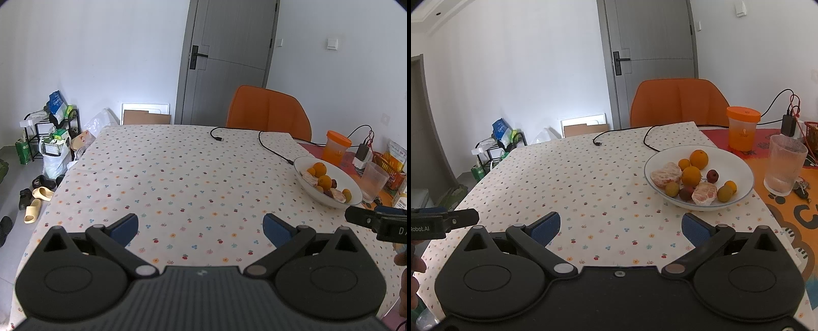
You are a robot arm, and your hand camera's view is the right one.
Operator: In this picture, how far from the camera is the white bowl at pixel (739, 163)? Reply in plain English.
Robot: From the lens, the white bowl at pixel (739, 163) is about 0.32m away.
Operator: In this picture, how far from the camera is the orange chair at pixel (679, 103)? Reply in plain English.
Robot: From the lens, the orange chair at pixel (679, 103) is about 0.79m away.
Operator: In this picture, how far from the camera is the orange-lidded cup at pixel (741, 128)? Reply in plain English.
Robot: From the lens, the orange-lidded cup at pixel (741, 128) is about 0.40m away.
Operator: In this picture, how far from the camera is pixel (511, 60)? Reply in plain English.
Robot: From the lens, pixel (511, 60) is about 1.45m away.
Operator: In this picture, how far from the camera is pixel (594, 6)? Reply in plain English.
Robot: From the lens, pixel (594, 6) is about 1.24m away.
Operator: In this picture, how far from the camera is pixel (630, 91)? Reply in plain English.
Robot: From the lens, pixel (630, 91) is about 1.64m away.
Operator: Let me know the depth of pixel (689, 24). Reply in plain English.
Robot: The z-distance from the camera to pixel (689, 24) is 1.30m.
